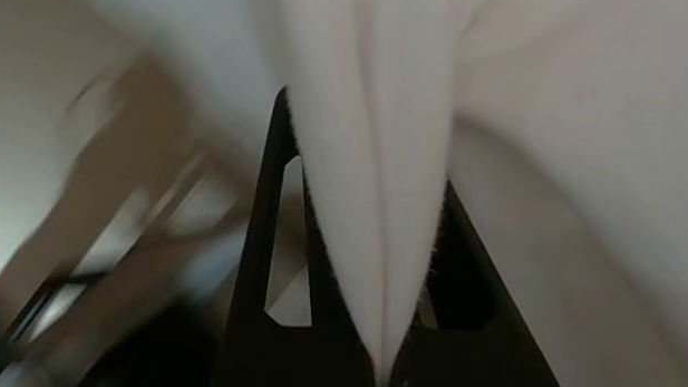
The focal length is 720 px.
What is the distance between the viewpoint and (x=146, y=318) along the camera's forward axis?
29.22 inches

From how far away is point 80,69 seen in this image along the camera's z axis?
3.718ft

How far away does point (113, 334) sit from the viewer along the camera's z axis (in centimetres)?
74.2

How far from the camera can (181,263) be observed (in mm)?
767

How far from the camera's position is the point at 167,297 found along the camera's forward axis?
74.8 centimetres
